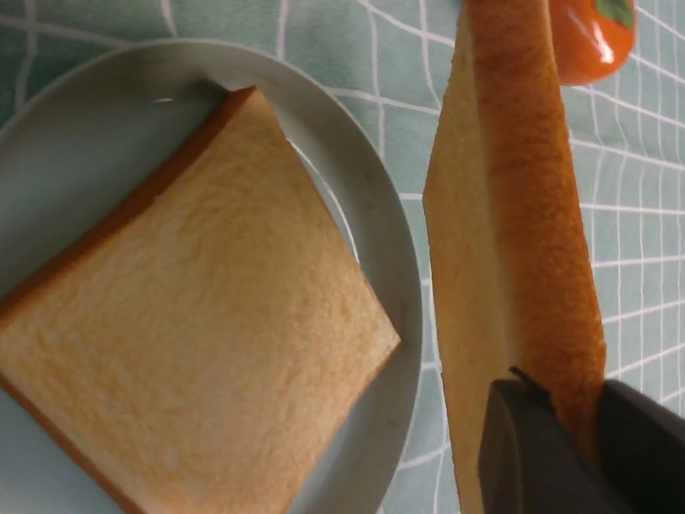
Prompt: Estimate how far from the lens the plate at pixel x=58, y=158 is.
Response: Around 16.7 cm.

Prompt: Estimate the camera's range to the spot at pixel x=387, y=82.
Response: Around 29.6 cm.

